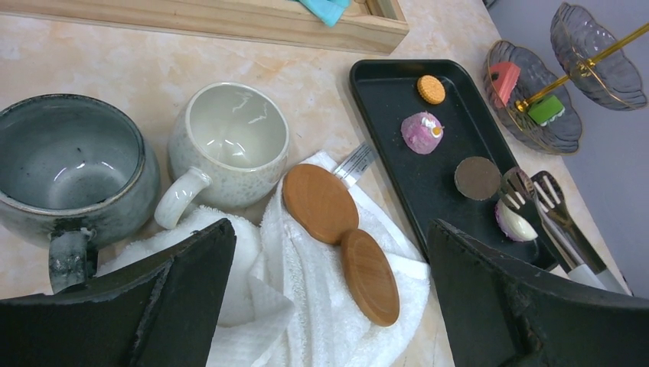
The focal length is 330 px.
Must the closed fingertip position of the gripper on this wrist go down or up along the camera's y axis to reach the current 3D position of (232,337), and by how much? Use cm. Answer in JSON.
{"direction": "down", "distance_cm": 6.3}

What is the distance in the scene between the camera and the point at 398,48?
51.8 centimetres

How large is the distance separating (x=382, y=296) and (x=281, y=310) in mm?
122

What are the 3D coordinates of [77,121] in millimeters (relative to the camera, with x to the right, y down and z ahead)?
(-175, -43, 227)

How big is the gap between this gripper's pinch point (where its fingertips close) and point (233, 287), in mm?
114

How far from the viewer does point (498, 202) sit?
0.448 meters

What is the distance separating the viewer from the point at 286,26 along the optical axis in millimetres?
390

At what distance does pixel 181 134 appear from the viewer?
0.234m

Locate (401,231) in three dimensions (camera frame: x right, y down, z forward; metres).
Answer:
(0.083, 0.056, 0.386)

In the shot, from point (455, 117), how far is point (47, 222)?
503 millimetres

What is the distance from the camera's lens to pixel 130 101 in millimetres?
306

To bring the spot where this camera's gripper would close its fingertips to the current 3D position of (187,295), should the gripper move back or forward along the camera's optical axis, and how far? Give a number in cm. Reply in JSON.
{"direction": "back", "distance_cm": 5.0}

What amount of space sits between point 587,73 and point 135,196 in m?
0.564

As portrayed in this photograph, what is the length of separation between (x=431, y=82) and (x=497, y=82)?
0.151 metres

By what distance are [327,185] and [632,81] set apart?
536 millimetres

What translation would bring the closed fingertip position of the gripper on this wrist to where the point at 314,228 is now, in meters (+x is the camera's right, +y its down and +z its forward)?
(-0.013, 0.021, 0.144)

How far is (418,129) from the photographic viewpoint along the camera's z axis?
0.426 metres

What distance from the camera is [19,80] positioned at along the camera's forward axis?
27.3 centimetres

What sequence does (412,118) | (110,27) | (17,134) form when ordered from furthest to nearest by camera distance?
(412,118) → (110,27) → (17,134)

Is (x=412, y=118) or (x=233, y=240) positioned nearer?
(x=233, y=240)

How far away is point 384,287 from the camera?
1.007ft

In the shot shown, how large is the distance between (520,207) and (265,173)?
12.46 inches

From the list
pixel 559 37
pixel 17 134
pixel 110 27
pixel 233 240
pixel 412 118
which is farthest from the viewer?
pixel 559 37

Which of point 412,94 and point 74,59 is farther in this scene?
point 412,94

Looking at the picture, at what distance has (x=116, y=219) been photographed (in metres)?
0.205

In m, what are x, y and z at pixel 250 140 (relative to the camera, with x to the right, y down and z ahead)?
(-0.074, -0.040, 0.308)
